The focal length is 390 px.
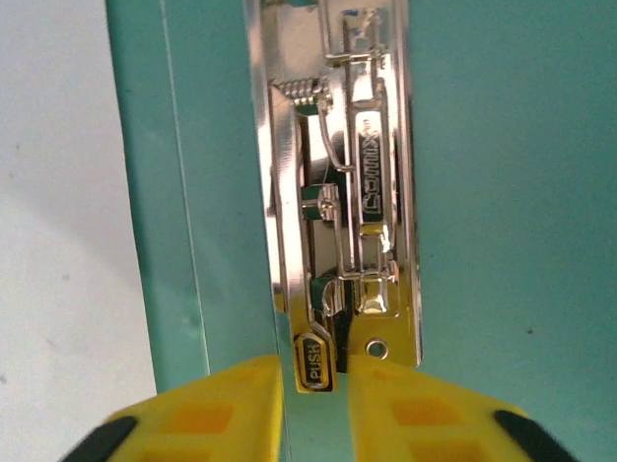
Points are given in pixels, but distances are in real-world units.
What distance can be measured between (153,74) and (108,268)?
1.97 inches

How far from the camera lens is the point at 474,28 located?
0.084 m

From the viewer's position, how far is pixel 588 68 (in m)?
0.083

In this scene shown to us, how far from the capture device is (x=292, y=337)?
0.306ft

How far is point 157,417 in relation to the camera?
0.064 meters

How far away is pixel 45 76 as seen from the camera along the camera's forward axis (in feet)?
0.311

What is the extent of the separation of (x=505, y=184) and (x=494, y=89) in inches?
0.84

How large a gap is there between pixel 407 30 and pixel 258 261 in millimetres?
63

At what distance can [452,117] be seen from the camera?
0.087 metres

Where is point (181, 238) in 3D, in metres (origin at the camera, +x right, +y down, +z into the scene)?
(-0.032, 0.002, 0.097)

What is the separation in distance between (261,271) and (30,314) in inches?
2.58

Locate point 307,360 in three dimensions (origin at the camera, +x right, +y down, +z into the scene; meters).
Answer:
(0.000, 0.031, 0.093)

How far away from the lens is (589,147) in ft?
0.280

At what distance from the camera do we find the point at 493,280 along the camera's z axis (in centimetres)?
9.1

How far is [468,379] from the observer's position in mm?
95

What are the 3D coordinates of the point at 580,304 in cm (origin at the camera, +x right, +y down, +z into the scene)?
(6.3, 1.7, 9.0)

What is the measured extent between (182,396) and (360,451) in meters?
0.037
